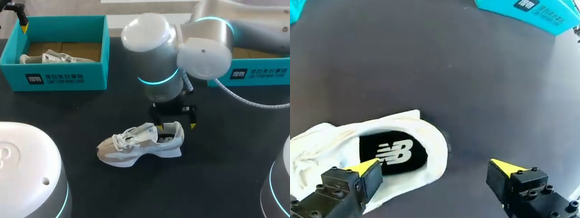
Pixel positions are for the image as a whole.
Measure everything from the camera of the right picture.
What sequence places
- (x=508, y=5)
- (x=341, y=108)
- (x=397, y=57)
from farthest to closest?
(x=508, y=5), (x=397, y=57), (x=341, y=108)

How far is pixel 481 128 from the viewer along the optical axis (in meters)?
0.26

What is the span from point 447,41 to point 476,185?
10.81 inches

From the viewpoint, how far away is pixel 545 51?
1.099 feet

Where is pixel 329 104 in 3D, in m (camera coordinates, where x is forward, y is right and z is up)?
(0.201, -0.170, 0.007)

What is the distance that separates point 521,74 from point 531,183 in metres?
0.30

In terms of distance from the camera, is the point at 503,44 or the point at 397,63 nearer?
the point at 397,63

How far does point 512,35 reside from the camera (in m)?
0.30

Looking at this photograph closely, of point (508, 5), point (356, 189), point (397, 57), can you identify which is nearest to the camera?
point (356, 189)

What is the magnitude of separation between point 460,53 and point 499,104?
12.3 cm

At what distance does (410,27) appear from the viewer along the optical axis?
0.24 m

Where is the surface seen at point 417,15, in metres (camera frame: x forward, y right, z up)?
(0.244, -0.034, 0.176)

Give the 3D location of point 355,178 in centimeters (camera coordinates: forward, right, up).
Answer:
(7.5, -4.8, -4.2)

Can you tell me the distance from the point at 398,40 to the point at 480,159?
25.5 cm

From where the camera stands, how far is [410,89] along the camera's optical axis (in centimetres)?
23.5

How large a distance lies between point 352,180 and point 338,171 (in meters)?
0.01

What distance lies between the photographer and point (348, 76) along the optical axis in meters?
0.21

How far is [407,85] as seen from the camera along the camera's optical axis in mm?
234

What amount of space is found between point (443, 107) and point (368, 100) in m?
0.12

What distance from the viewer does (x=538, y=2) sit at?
0.22m

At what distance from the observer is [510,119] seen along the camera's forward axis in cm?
28.0

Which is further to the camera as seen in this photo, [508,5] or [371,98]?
[508,5]
